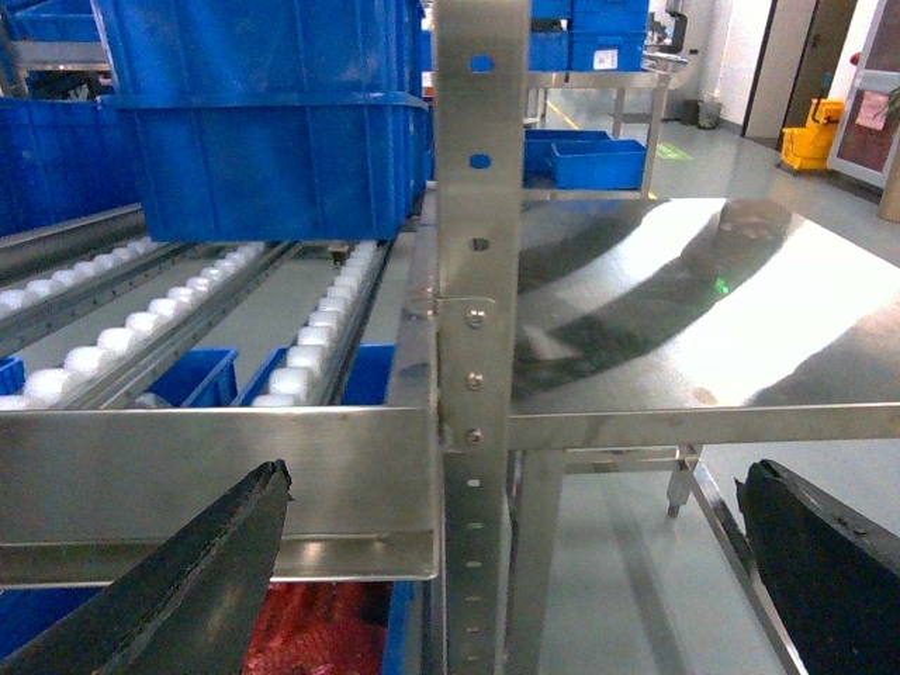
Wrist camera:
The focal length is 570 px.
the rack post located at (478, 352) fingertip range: 25.6 cm
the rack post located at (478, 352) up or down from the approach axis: down
